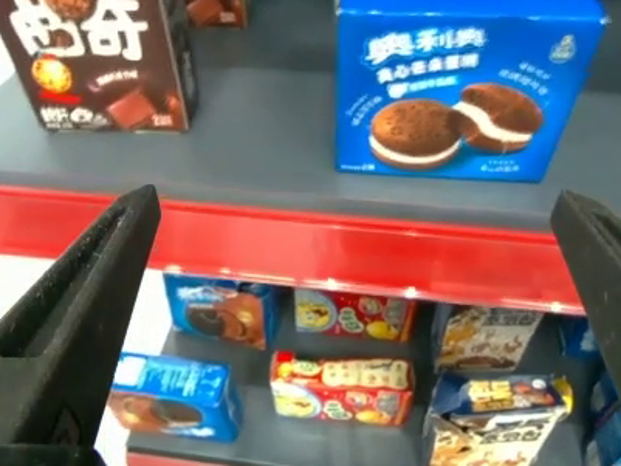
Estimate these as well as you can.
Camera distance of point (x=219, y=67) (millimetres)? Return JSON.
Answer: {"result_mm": 359}
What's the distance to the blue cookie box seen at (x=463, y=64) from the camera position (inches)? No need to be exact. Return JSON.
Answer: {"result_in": 9}
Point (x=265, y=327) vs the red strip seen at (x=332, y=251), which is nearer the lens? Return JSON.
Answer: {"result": "red strip seen at (x=332, y=251)"}
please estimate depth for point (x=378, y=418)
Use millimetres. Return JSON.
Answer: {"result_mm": 569}
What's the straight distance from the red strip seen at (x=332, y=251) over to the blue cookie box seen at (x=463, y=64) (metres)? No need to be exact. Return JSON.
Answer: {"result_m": 0.11}
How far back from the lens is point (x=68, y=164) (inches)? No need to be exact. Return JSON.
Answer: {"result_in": 11}
